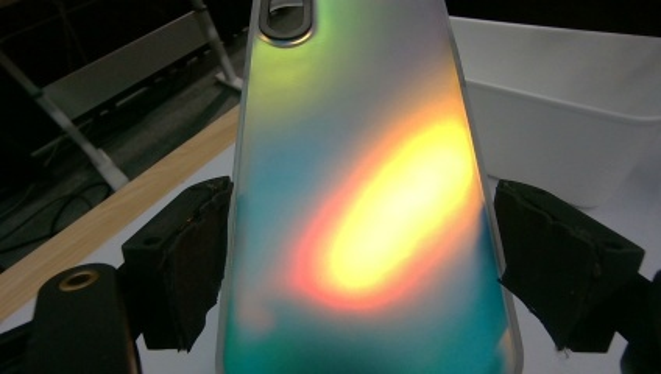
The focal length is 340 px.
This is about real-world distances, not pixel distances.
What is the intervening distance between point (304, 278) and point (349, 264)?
12 mm

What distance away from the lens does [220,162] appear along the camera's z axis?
0.391 m

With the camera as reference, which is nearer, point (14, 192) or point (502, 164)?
point (502, 164)

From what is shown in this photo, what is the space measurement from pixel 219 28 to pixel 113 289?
2.447m

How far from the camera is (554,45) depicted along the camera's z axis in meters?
0.279

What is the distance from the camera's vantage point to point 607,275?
6.1cm

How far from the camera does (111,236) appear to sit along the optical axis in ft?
1.219

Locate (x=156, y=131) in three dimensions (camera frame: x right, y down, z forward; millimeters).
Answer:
(-874, -281, 1693)

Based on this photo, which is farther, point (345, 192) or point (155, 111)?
point (155, 111)

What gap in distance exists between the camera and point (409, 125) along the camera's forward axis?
91 mm

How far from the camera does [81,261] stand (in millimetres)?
334

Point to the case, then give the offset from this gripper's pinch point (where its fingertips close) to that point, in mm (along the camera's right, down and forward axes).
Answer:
(367, 194), offset (0, -6, -26)

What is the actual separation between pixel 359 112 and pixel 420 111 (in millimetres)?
17

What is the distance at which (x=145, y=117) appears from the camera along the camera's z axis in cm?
180.0

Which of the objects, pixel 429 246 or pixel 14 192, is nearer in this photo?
pixel 429 246

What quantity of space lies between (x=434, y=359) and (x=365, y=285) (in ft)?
0.072

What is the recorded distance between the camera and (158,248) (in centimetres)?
6.3

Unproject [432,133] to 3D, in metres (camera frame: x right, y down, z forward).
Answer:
(0.027, -0.014, 0.090)
